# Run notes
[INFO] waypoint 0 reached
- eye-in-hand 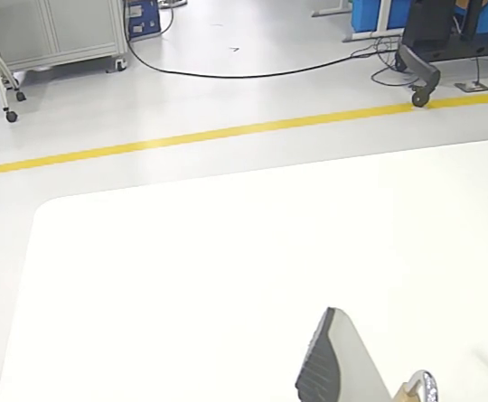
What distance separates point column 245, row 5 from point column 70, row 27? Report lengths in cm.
201
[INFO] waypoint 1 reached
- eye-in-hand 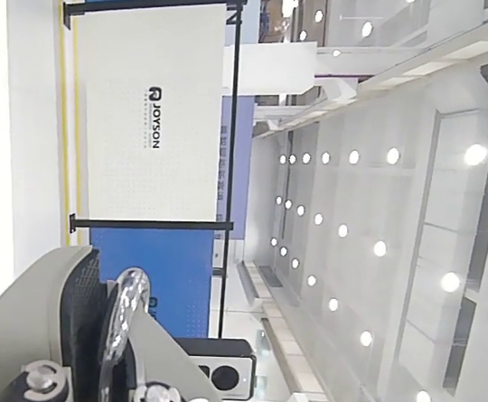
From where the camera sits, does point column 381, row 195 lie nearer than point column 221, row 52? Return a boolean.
False
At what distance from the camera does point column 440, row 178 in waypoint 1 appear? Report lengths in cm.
1098
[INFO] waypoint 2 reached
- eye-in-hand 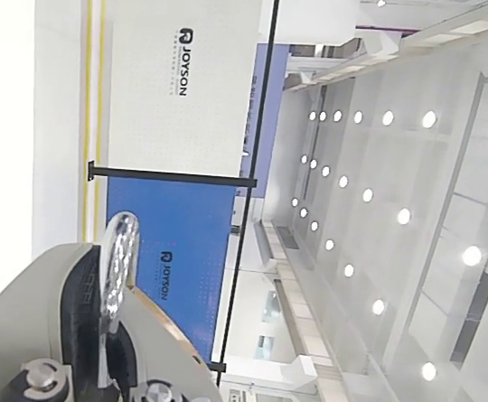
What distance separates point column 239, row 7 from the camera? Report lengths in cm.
288
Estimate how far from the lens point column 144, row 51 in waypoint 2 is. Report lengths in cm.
293
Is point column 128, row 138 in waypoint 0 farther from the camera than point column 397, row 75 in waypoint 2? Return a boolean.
False
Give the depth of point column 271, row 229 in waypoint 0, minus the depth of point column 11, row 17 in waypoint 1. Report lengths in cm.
-160
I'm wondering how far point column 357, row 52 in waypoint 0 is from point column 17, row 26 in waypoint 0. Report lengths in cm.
229
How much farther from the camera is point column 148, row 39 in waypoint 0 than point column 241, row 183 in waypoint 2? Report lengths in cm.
92
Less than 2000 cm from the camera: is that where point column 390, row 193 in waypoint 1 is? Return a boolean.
True
